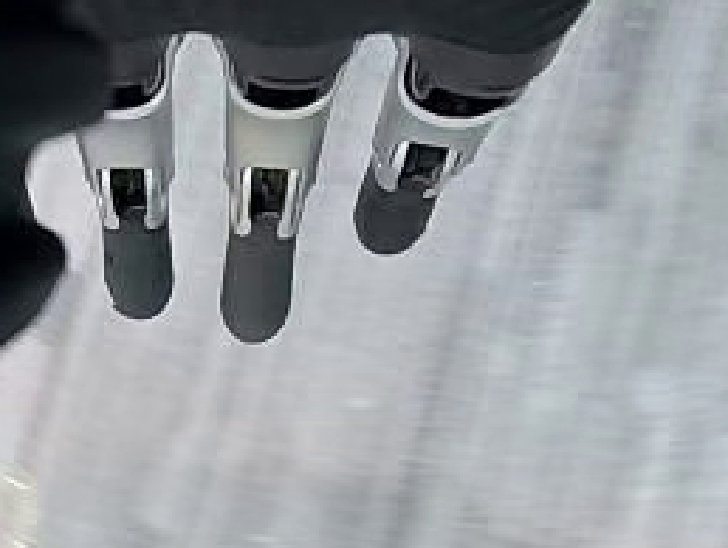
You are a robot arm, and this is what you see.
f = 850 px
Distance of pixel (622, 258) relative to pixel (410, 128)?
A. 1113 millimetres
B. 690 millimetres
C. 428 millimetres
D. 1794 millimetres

C.

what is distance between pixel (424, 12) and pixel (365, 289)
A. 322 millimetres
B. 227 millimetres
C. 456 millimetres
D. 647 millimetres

C.

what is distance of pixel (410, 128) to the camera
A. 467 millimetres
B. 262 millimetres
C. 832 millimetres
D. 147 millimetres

D.

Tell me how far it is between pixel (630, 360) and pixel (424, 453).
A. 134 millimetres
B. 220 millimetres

A.

